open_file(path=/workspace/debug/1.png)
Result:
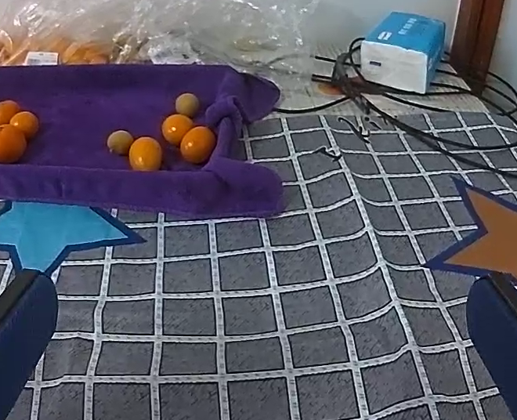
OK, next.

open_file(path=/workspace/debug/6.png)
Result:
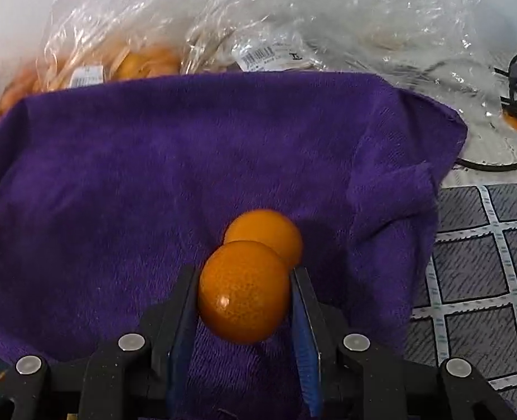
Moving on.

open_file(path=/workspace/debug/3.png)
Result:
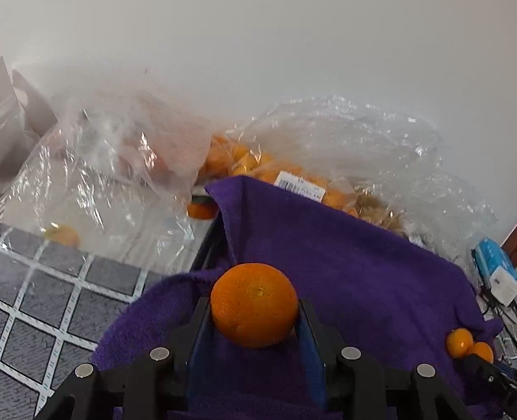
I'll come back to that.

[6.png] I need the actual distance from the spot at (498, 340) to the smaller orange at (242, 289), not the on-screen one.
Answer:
0.116 metres
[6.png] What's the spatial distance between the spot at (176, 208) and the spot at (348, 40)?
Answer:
0.184 metres
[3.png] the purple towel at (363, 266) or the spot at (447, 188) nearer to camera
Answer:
the purple towel at (363, 266)
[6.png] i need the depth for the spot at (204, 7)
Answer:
0.277 metres
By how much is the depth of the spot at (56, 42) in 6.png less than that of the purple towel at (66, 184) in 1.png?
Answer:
0.109 metres
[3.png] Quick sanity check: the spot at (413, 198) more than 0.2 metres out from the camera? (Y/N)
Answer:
Y
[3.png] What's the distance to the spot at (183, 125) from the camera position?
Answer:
0.275 metres
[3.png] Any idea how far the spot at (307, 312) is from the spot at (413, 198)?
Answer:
0.318 metres
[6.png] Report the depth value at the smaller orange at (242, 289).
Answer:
0.103 metres
